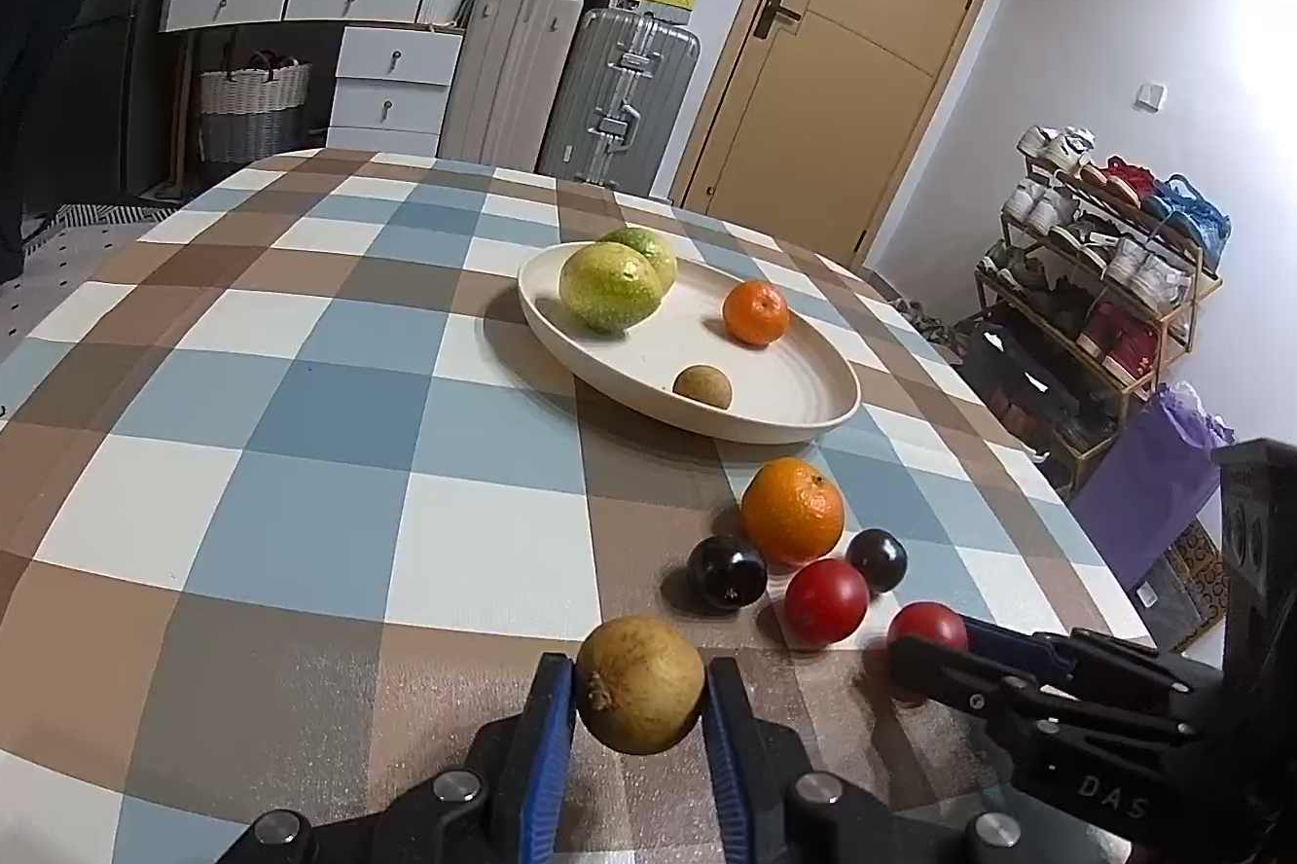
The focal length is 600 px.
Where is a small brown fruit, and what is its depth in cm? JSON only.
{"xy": [702, 387], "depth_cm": 26.4}
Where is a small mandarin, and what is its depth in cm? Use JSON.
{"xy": [755, 312], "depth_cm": 34.8}
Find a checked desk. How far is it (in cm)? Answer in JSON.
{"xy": [267, 453], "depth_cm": 18.5}
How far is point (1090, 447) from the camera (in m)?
1.209
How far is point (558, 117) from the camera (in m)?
1.418
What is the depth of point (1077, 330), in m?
1.221
